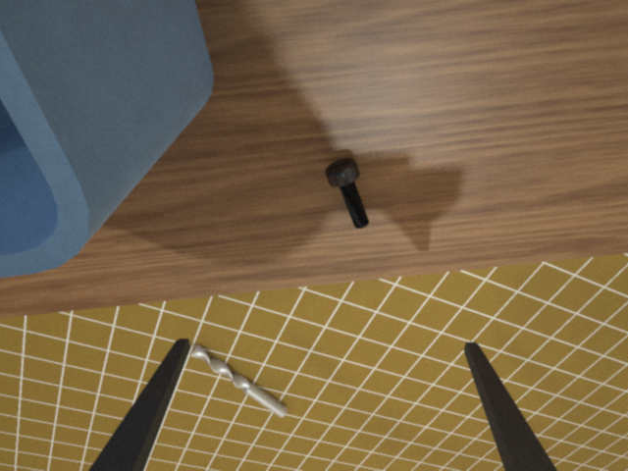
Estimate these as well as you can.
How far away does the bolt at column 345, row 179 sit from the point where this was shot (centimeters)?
13.2 cm
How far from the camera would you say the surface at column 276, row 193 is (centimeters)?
14.7 cm
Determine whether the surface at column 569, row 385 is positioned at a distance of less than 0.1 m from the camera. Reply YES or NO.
NO
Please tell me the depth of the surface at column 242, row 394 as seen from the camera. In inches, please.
8.4 in
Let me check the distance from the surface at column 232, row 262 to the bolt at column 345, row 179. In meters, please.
0.062 m
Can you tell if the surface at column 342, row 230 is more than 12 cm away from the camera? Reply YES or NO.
YES
